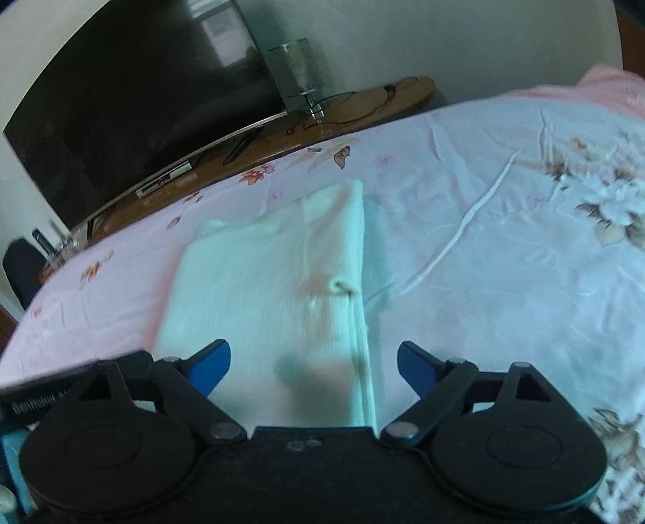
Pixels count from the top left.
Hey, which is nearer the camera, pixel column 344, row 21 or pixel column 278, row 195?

pixel column 278, row 195

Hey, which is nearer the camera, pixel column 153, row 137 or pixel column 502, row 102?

pixel column 502, row 102

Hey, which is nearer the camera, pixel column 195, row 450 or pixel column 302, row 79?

pixel column 195, row 450

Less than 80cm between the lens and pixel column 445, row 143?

yes

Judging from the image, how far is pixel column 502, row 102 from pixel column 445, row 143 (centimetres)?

20.8cm

